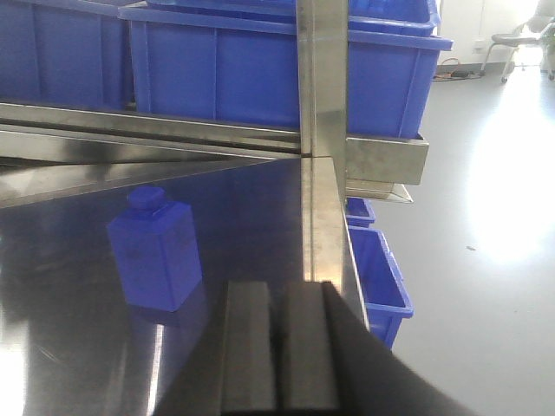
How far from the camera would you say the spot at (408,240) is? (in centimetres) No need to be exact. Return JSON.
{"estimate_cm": 168}
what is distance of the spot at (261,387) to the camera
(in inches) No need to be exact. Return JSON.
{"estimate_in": 3}
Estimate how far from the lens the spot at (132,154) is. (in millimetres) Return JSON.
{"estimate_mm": 619}
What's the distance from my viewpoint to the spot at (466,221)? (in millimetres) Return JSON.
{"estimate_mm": 1792}
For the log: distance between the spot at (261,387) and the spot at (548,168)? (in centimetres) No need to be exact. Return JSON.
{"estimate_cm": 254}
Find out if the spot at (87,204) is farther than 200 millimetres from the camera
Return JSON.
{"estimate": true}
